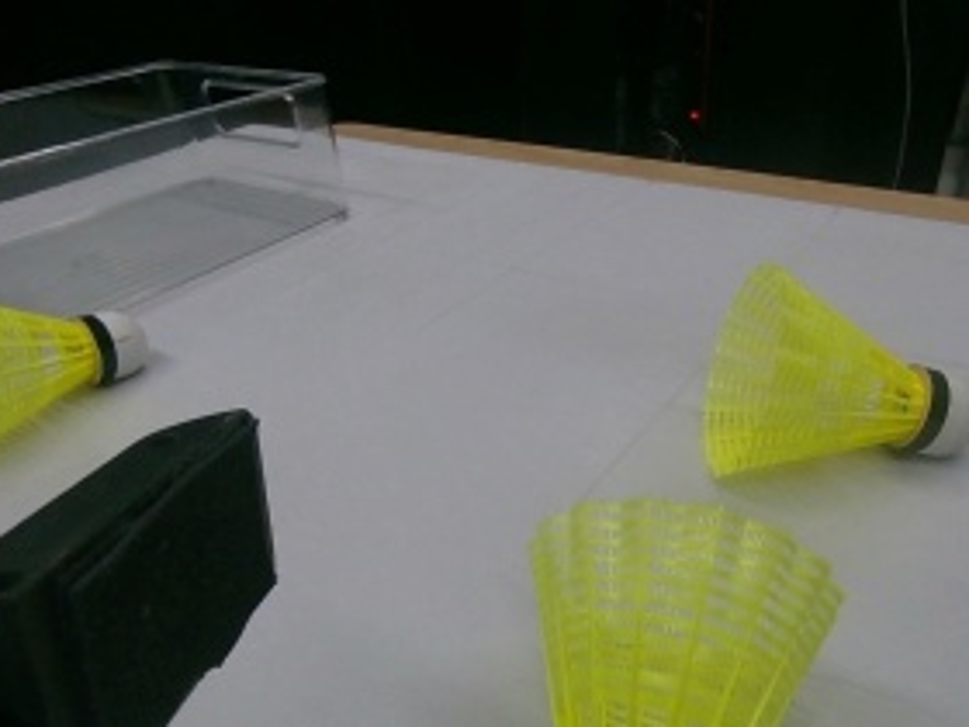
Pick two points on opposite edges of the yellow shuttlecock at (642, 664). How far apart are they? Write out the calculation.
Physical size ≈ 4.8 cm
Edges: (548, 664), (811, 664)
Size in pixels = 811 - 548 = 263 px
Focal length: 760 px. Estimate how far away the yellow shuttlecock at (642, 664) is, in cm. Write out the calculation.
Distance = focal length * physical size / size in pixels = 760 * 4.8 / 263 = 13.9 cm
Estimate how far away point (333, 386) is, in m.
0.287
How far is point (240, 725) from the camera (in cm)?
17.0
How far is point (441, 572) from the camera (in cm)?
20.6
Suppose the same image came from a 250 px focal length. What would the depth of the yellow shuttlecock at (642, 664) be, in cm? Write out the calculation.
Distance = focal length * physical size / size in pixels = 250 * 4.8 / 263 = 4.6 cm
